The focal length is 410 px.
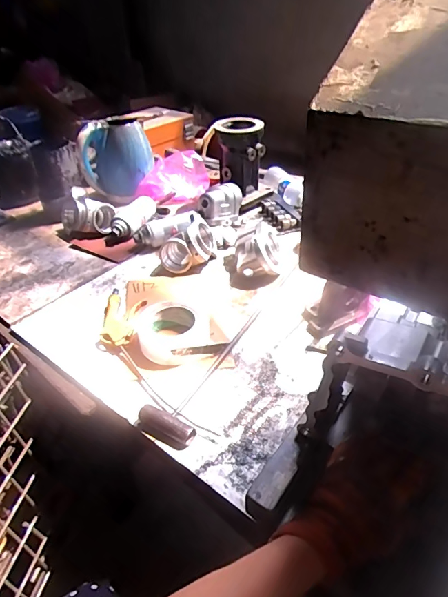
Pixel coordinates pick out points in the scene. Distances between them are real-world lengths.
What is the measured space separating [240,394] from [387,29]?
19.57 inches

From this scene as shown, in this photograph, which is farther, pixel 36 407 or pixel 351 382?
pixel 36 407

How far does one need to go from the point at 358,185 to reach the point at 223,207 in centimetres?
79.3

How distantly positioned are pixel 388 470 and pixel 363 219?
0.929 ft

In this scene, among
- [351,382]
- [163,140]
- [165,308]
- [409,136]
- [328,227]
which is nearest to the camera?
[409,136]

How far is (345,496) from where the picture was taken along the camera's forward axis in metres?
0.40

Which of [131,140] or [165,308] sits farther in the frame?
[131,140]

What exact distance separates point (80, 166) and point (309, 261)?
1.03 metres

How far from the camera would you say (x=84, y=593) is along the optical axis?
51.2cm

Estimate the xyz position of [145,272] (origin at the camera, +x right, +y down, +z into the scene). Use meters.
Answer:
(-0.168, -0.056, 0.883)

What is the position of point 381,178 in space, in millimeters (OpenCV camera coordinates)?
(83, -63, 215)

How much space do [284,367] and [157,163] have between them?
83.6 centimetres

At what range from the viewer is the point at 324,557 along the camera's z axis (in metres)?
0.37

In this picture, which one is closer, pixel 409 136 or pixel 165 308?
pixel 409 136

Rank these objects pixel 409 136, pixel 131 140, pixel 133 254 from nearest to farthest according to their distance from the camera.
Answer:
pixel 409 136 → pixel 133 254 → pixel 131 140

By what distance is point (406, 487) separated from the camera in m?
0.40

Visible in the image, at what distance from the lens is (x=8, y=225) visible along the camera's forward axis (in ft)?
3.70

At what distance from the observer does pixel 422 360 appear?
354 mm

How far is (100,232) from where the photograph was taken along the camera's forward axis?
1026 millimetres

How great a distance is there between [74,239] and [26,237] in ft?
0.46

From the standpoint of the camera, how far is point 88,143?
112.5 cm

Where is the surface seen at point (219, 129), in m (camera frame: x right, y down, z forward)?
(-0.011, -0.432, 1.053)

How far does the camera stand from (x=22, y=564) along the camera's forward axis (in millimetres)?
698
